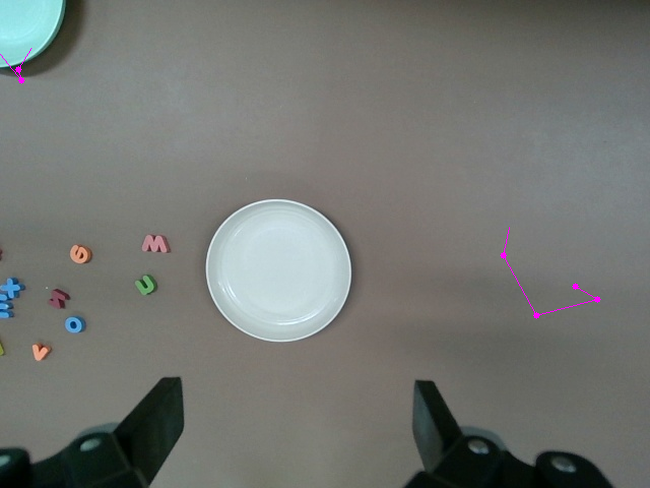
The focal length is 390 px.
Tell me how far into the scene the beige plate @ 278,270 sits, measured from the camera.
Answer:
55.6 cm
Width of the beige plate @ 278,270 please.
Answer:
20.1 cm
